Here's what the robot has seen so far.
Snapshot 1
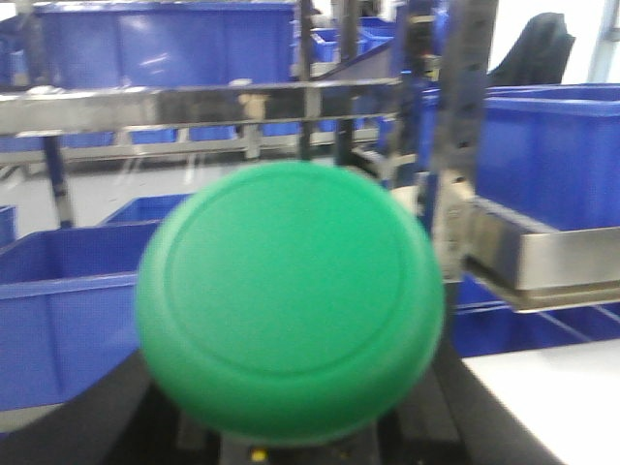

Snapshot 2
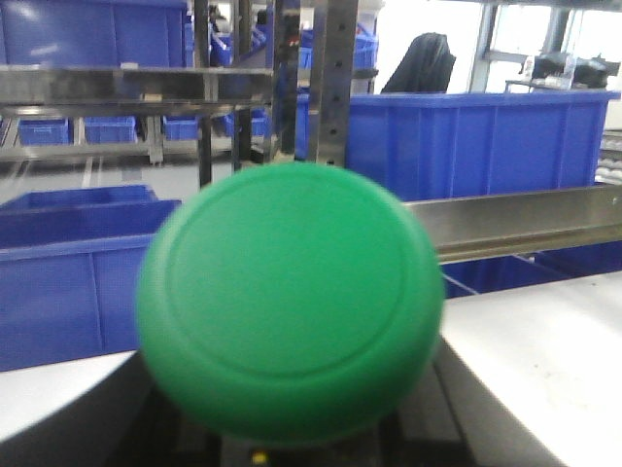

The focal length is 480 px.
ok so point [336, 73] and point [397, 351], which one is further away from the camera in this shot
Point [336, 73]
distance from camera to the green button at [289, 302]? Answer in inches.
About 2.7 inches
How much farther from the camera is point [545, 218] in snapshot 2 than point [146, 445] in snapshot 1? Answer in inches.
27.4 inches
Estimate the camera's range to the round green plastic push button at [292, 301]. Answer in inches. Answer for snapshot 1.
About 2.8 inches
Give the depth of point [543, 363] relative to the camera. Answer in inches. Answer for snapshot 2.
About 25.6 inches
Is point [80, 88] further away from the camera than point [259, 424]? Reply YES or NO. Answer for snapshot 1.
YES
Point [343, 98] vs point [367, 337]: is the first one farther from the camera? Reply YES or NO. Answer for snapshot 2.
YES
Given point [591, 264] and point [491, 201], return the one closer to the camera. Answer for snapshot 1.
Point [591, 264]
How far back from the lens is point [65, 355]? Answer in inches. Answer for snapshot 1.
About 24.7 inches
